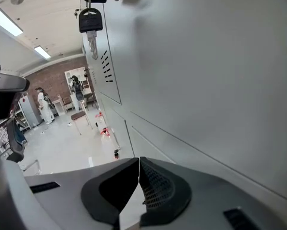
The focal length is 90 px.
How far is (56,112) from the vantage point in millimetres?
3107

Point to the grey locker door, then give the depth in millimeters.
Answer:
(216, 68), 31 millimeters

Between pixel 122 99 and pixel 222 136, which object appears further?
pixel 122 99

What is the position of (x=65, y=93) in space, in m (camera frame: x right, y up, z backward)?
(-3.506, 0.937, -3.184)

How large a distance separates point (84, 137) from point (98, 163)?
0.83 meters

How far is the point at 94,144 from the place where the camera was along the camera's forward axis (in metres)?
1.45

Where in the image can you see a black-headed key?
[90,26]

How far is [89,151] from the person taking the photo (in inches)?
51.48

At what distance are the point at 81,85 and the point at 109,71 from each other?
14.088ft

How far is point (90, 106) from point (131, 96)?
3.95m

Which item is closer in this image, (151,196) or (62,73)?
(151,196)

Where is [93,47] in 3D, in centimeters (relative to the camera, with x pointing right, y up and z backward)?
(-15.3, 20.8, -21.6)

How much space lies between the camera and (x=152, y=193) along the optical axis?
0.08 metres

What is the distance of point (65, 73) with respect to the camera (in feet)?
9.42

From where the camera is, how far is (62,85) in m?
3.01

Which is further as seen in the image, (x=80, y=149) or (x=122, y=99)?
(x=80, y=149)

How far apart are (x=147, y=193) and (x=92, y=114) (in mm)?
3023

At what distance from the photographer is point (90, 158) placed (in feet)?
3.90

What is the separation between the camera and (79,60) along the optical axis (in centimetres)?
297.3
